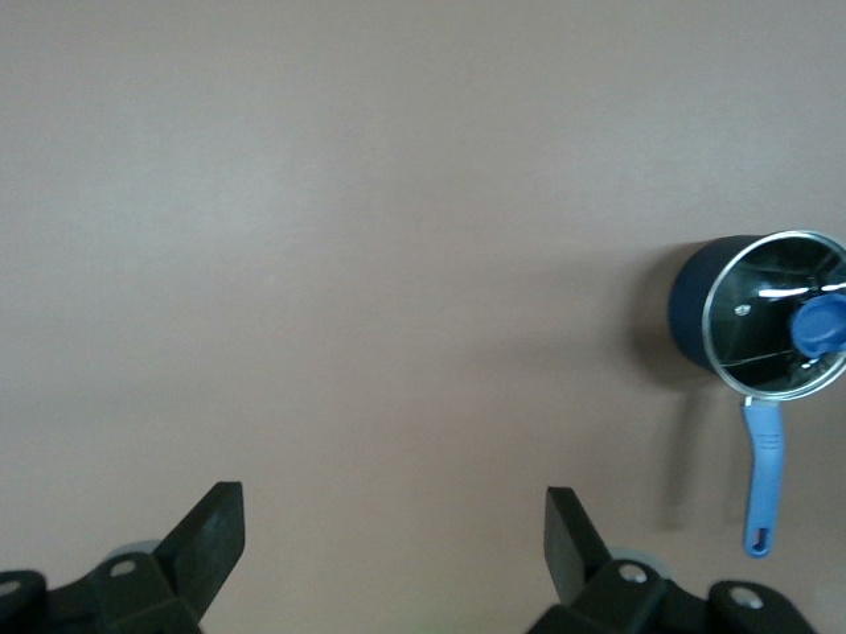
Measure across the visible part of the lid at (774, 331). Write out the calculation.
Physical span ≈ 16.7 cm
Edges: (774, 234), (774, 398)
Apparent span = 398 - 234 = 164 px
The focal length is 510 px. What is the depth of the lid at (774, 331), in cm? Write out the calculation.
Depth = focal length * physical span / apparent span = 510 * 16.7 / 164 = 51.9 cm
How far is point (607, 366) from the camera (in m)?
0.594
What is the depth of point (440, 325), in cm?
57.6
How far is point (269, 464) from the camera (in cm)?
59.4
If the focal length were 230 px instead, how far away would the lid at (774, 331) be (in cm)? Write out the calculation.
Depth = focal length * physical span / apparent span = 230 * 16.7 / 164 = 23.4 cm
